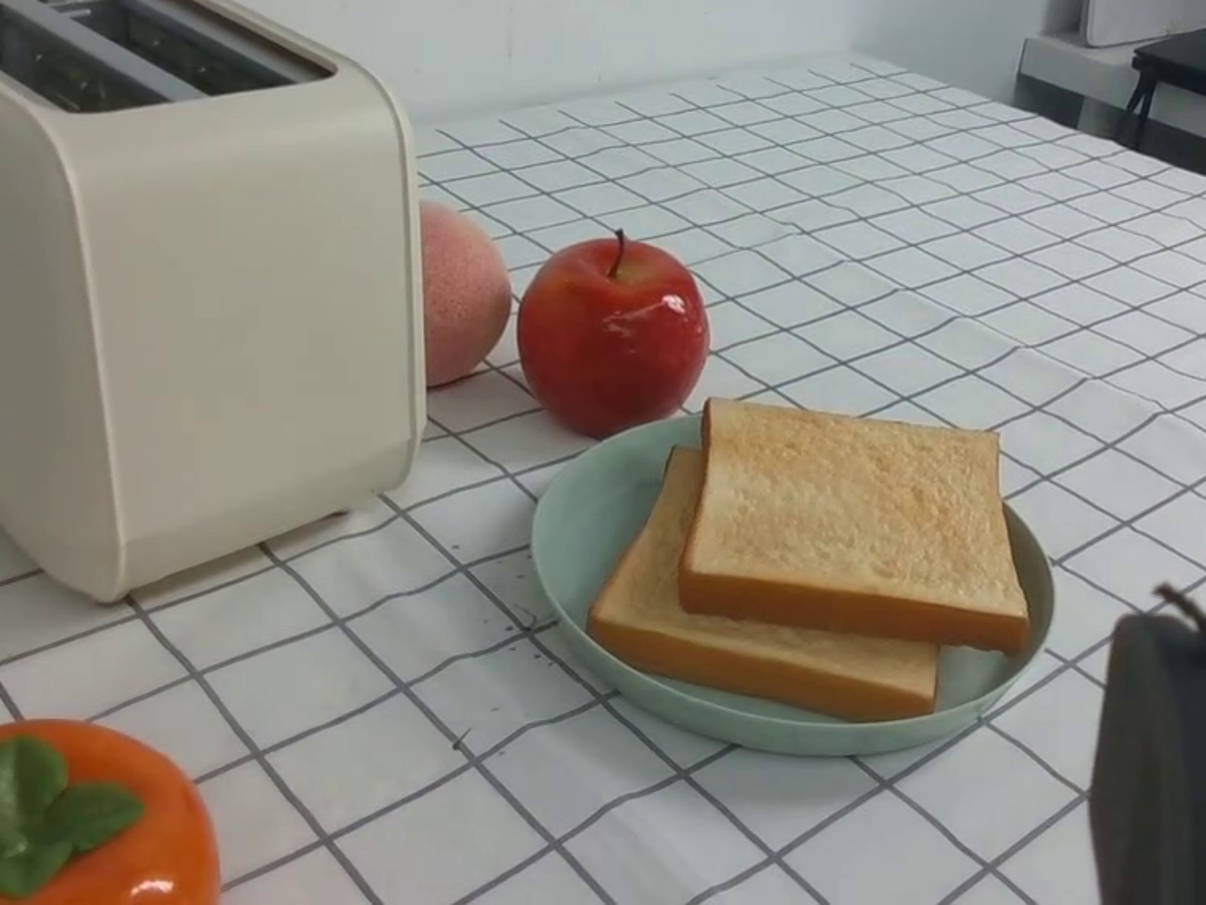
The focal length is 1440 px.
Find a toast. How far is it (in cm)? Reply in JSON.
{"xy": [849, 532], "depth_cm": 47.7}
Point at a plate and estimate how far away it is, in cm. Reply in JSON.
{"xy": [595, 504], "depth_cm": 52.3}
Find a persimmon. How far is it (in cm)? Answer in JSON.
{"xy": [48, 814], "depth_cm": 31.5}
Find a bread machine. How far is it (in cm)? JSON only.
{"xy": [105, 166], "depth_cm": 38.5}
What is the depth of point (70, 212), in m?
0.383
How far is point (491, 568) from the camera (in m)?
0.496
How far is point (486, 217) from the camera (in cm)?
78.6
